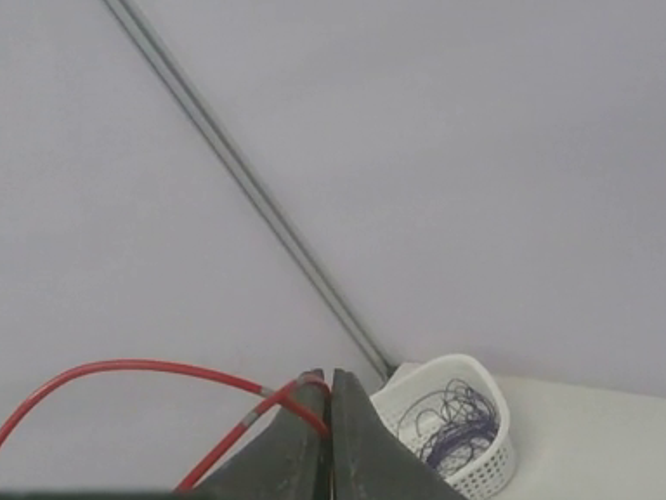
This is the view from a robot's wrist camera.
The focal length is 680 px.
<question>I wonder if pixel 526,375 is further away from the camera than pixel 639,389. Write 1 for yes and 0 for no.</question>
<answer>1</answer>
<question>How far is pixel 170,445 from where the picture was taken? Roughly is fine. Answer in a sentence.</question>
<answer>Pixel 170,445 appears at a camera distance of 1007 mm.</answer>
<question>Compared with pixel 269,205, is pixel 639,457 farther from the camera? Write 1 for yes and 0 for no.</question>
<answer>0</answer>
<question>For this image, is the camera closer to pixel 451,478 or not, when compared with pixel 654,56? Write 1 for yes and 0 for no.</question>
<answer>0</answer>
<question>Estimate how far pixel 639,457 lies from pixel 170,445 in the physical scene. Roughly is fine. Answer in a sentence.</question>
<answer>The distance of pixel 170,445 from pixel 639,457 is about 653 mm.</answer>
